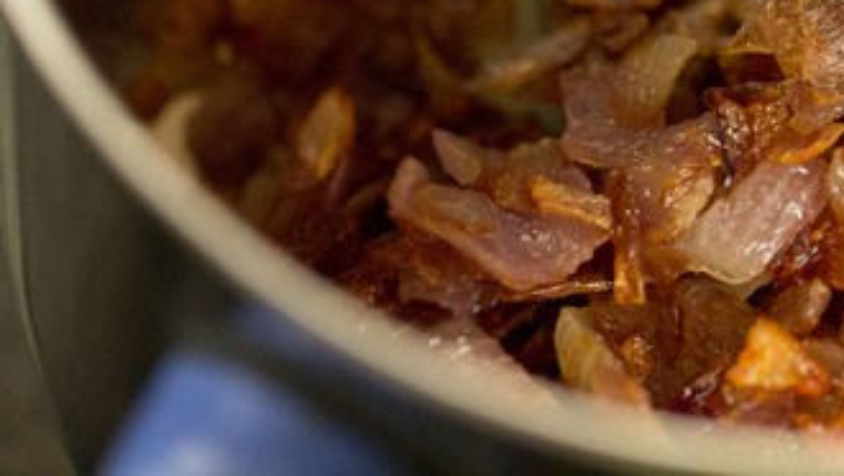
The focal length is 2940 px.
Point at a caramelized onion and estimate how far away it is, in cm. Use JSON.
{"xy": [755, 221], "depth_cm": 20.2}
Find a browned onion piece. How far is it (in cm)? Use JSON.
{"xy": [492, 231], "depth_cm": 20.3}
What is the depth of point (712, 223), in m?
0.203
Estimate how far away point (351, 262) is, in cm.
21.3
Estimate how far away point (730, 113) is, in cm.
20.7
